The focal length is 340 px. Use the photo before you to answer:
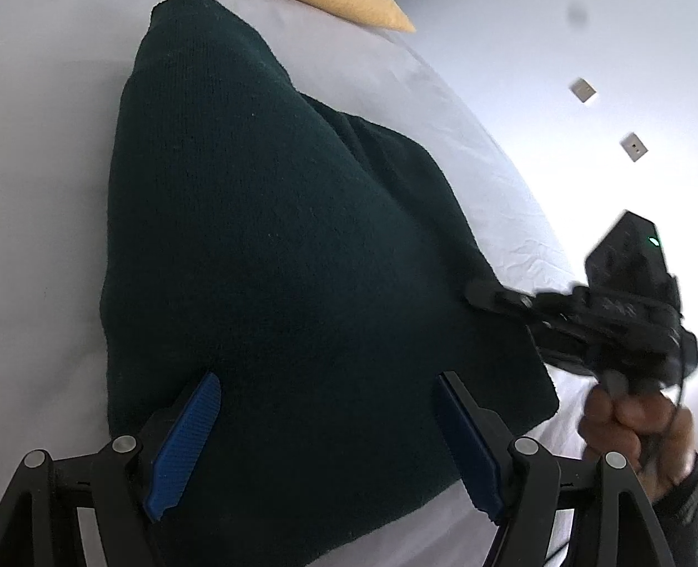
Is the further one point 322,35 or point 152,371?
point 322,35

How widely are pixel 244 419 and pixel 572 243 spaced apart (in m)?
1.463

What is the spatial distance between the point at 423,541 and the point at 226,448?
0.458ft

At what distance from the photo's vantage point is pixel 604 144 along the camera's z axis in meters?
1.019

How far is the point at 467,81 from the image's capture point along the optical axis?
1.427 metres

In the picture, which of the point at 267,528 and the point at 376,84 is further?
the point at 376,84

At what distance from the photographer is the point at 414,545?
0.519ft

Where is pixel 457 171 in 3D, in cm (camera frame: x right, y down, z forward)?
(15.6, -15.7, 45.3)

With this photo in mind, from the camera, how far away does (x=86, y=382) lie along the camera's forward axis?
110 millimetres

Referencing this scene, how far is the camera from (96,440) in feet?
0.330

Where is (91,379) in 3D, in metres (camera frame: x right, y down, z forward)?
(-0.109, 0.041, 0.112)

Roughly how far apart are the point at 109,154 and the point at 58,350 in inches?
4.96

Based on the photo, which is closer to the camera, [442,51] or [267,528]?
[267,528]

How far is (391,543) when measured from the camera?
0.152 meters

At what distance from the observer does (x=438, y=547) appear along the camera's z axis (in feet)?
0.537

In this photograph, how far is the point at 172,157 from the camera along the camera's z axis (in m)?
0.126

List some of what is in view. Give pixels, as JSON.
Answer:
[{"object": "dark green knit garment", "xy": [279, 272]}]

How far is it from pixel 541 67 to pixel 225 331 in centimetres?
169.0
